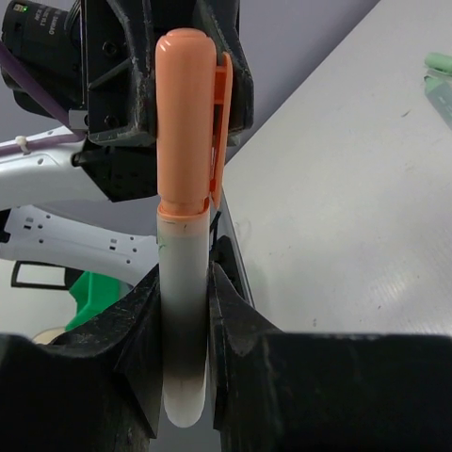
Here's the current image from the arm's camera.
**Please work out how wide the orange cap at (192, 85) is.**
1.8 cm or so.

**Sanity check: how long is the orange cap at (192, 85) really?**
4.6 cm end to end.

